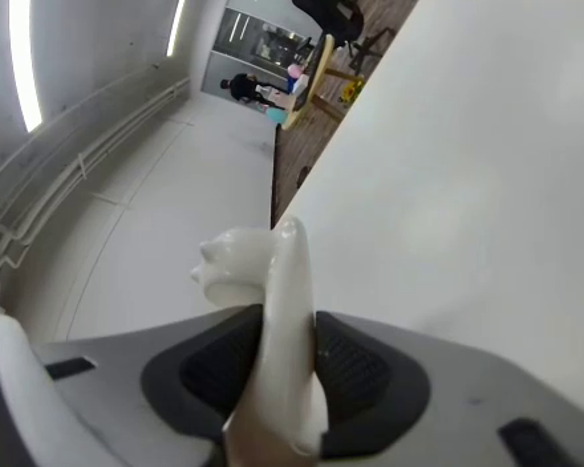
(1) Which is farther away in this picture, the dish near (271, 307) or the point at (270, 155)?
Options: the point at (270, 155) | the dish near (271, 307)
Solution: the point at (270, 155)
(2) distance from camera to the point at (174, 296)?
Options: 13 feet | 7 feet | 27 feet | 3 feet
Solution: 7 feet
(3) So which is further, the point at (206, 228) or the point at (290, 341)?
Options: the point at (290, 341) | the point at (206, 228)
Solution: the point at (206, 228)
